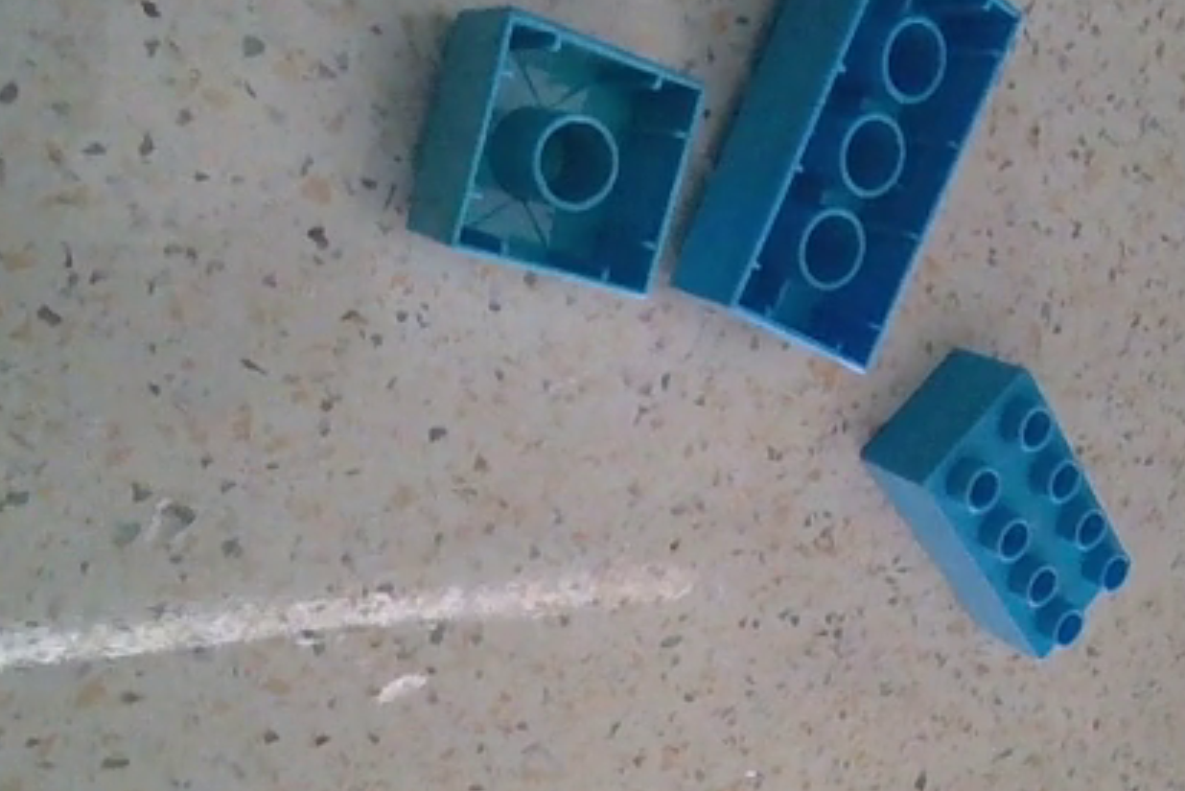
Does a leftward nudge carry the blue lego near <976, 464> toward the centre or away from the centre of the image?
Answer: Toward the centre.
If the blue lego near <976, 464> gets towed away from the middle of the image, which side goes first, left or right?
Answer: Right.
